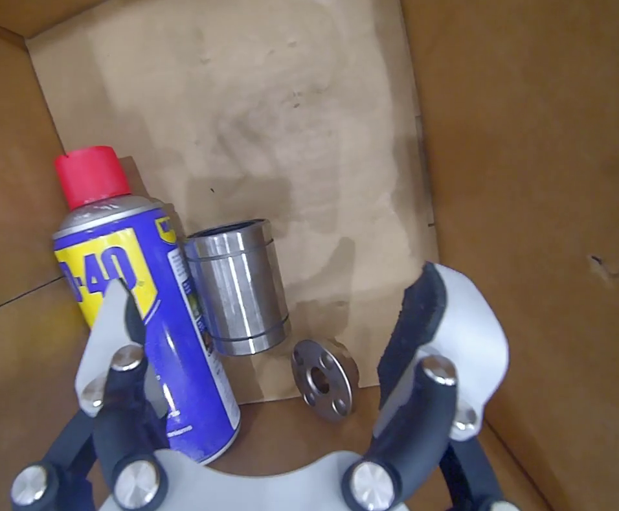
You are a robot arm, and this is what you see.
Find the depth of the spray can @ (x=149, y=304). Measure in centimeters. 15.2
How far into the scene is the box walls @ (x=543, y=201), counting from the camera? Measure in centimeters. 10.8
Tell me the distance between the camera and the small metal flange disc @ (x=324, y=379). Measure in centimeters. 20.8
Please determine whether the spot at pixel (x=550, y=320) is closer to the camera than the steel cylinder @ (x=236, y=286). Yes
